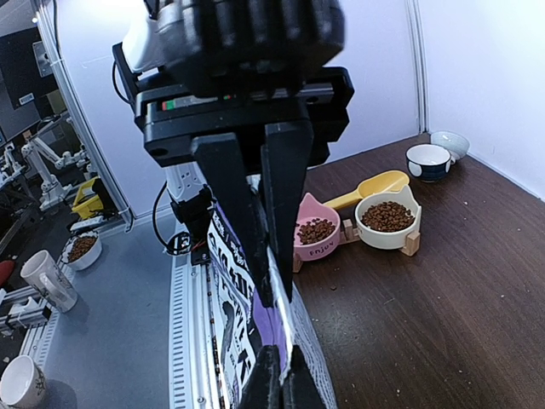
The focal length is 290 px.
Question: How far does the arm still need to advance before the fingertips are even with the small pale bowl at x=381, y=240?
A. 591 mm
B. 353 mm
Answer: B

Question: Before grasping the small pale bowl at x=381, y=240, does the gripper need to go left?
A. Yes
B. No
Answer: B

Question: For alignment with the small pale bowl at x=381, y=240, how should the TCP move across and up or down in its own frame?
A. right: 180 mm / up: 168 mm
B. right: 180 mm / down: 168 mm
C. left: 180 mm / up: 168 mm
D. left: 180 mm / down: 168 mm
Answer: B

